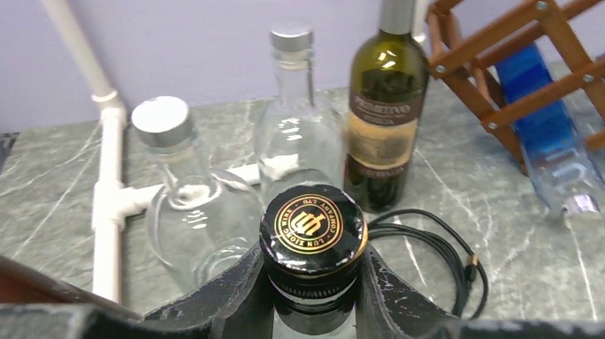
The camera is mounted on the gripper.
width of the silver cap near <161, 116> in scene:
3.0cm
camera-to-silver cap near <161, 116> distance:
22.2cm
